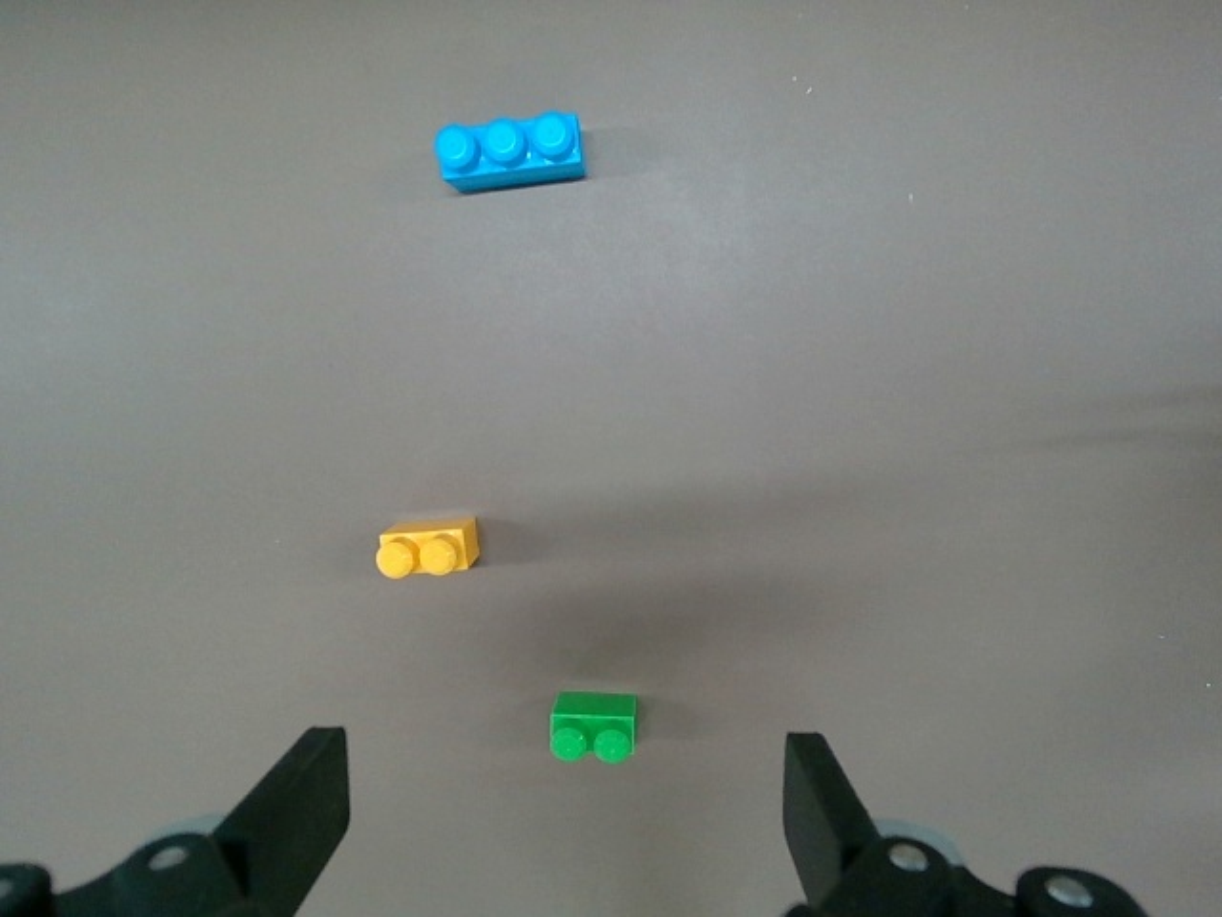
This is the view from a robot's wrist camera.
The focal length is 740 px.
Please report the distance between the lens and the green two-stud brick @ [594, 726]. In centimeters, please.
Estimated at 55 cm.

Teleop here, how wide is the green two-stud brick @ [594, 726] so I can set the jaws (centimeters)?
roughly 6 cm

What's the camera depth reading for the blue three-stud brick @ [508, 149] (centimeters)?
Maybe 48 cm.

What's the camera depth reading for the yellow block @ [428, 551] (centimeters)?
About 52 cm.

